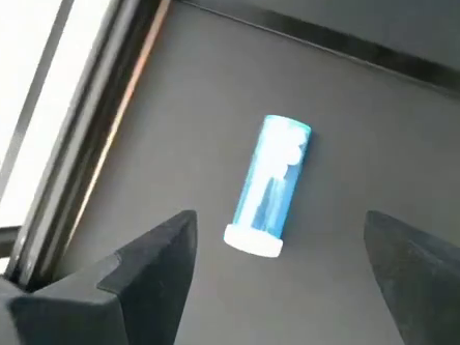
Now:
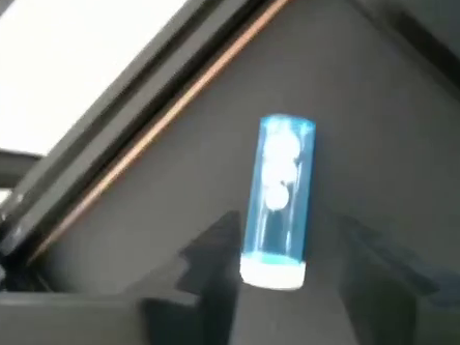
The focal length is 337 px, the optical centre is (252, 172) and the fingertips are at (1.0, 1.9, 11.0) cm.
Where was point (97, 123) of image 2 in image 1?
[62, 149]
